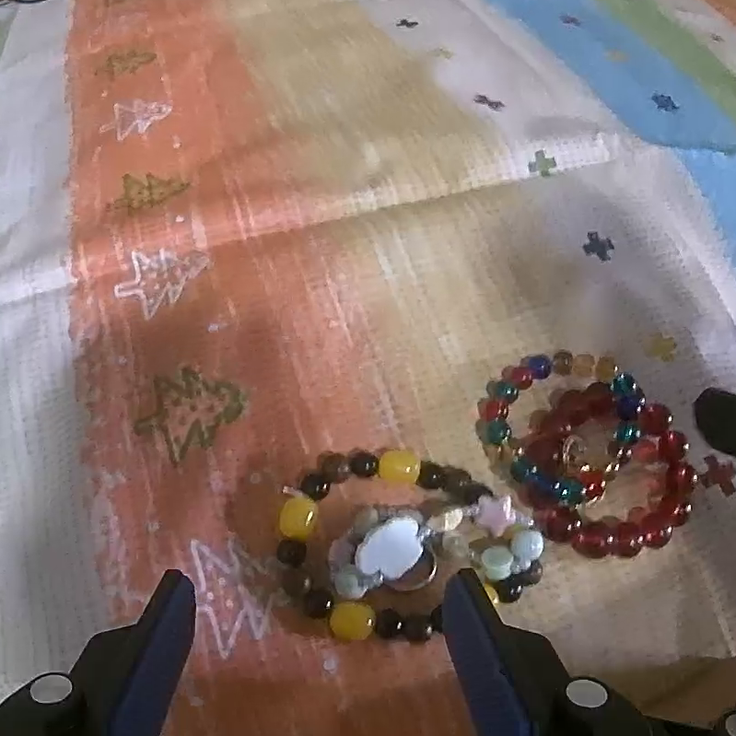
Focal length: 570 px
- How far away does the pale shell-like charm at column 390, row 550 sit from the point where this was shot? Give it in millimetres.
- 171 millimetres
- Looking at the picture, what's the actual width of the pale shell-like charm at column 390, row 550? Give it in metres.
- 0.019 metres
